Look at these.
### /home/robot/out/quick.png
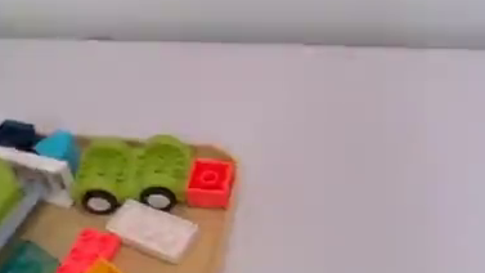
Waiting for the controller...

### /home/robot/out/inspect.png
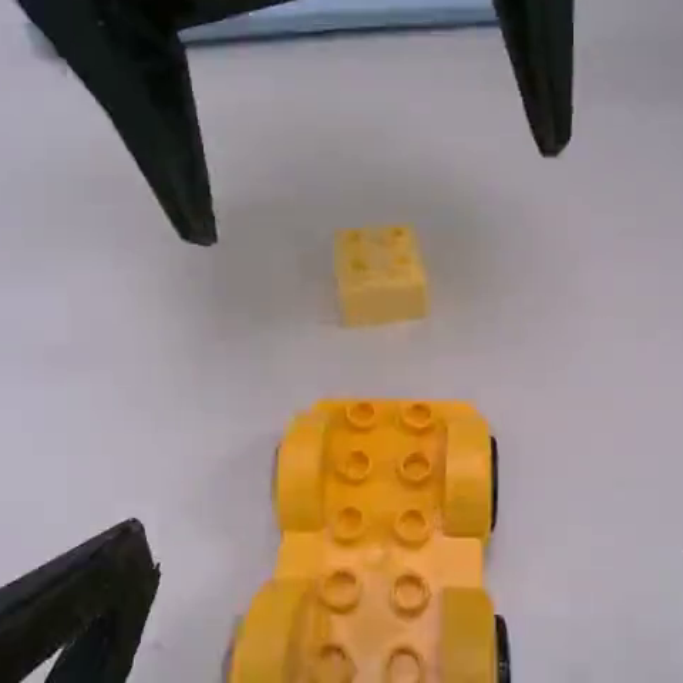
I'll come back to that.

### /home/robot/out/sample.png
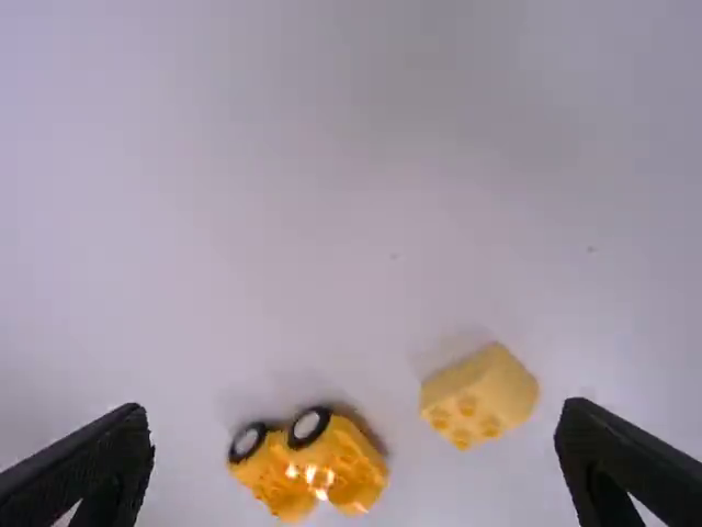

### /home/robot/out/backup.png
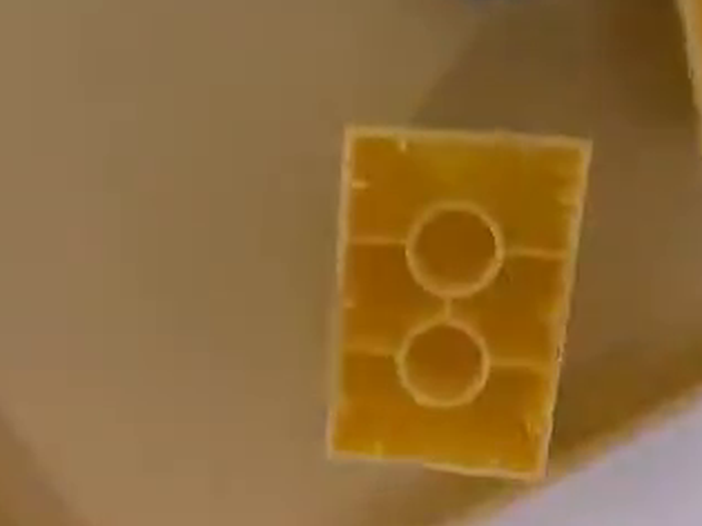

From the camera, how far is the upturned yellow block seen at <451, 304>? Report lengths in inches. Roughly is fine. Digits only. 5
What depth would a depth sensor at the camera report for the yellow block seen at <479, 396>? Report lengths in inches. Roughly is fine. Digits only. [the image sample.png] 8
